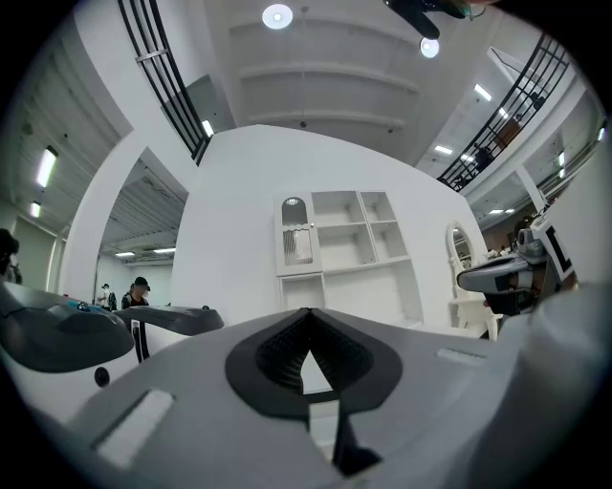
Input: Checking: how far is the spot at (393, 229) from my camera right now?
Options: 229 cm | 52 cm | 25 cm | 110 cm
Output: 110 cm
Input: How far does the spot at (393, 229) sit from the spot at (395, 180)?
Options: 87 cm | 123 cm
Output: 87 cm
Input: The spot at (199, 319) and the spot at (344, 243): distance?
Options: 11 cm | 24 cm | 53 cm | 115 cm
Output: 115 cm
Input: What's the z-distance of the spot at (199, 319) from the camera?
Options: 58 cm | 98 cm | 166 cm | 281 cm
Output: 58 cm
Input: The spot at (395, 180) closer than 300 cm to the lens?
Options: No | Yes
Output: Yes
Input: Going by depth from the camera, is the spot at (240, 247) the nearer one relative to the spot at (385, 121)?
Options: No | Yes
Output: Yes
